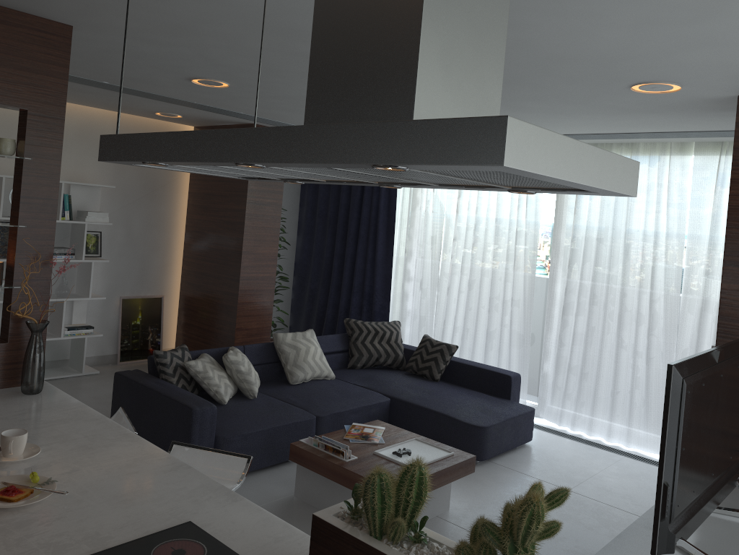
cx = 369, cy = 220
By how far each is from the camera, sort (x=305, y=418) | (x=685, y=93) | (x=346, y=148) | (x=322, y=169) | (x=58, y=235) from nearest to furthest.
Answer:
(x=346, y=148) < (x=322, y=169) < (x=685, y=93) < (x=305, y=418) < (x=58, y=235)

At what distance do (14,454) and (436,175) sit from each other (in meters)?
2.05

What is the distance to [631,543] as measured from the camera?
8.49ft

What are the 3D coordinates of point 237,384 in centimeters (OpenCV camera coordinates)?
(-98, 121, 471)

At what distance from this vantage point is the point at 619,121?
4.45m

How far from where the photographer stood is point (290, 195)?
804cm

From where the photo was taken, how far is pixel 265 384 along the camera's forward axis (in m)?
5.20

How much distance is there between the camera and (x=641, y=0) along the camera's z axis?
2.19 metres

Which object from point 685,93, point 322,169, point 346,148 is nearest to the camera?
point 346,148

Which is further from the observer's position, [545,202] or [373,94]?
[545,202]

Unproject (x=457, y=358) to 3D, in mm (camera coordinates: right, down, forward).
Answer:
(813, 1269, 5860)

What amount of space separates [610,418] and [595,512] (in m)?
1.50

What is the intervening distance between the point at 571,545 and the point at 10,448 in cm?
292

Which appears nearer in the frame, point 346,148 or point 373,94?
point 346,148

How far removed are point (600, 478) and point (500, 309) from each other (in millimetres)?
1984

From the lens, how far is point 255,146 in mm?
1066

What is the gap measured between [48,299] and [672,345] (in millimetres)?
4527

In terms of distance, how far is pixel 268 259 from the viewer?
651cm

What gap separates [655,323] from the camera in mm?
5225

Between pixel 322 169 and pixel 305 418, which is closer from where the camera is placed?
pixel 322 169

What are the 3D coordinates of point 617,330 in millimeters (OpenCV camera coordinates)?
(2101, 932, 5402)

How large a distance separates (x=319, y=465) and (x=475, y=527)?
239 centimetres

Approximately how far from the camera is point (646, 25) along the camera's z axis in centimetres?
244
